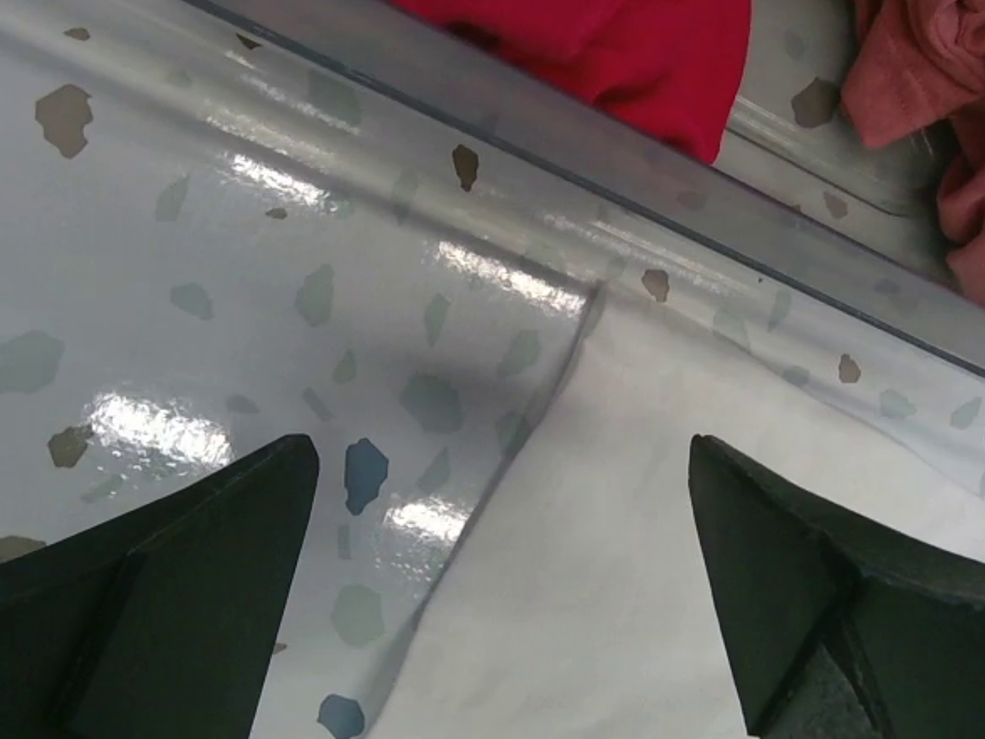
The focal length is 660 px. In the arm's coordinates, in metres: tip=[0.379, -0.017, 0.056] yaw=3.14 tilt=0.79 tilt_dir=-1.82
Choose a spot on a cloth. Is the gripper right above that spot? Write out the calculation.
Cloth: pixel (568, 625)
Going straight down, the gripper lands at: (470, 413)
Gap right in the picture ≈ 0.031 m
Gap up in the picture ≈ -0.070 m
Picture right, in the arm's axes = (cos(yaw), sin(yaw)) = (cos(3.14), sin(3.14)) = (-1.000, 0.002)
Picture up, in the arm's axes = (-sin(yaw), cos(yaw)) = (-0.002, -1.000)
Move = gap right * picture right + gap up * picture up = 0.031 * (-1.000, 0.002) + (-0.070) * (-0.002, -1.000) = (-0.031, 0.070) m
Target = tip + move = (0.379, -0.017) + (-0.031, 0.070) = (0.348, 0.053) m
Length of the move = sqrt((-0.031)^2 + 0.070^2) = 0.077 m
Lined up (within 0.02 m)? 0.077 >= 0.02, so no
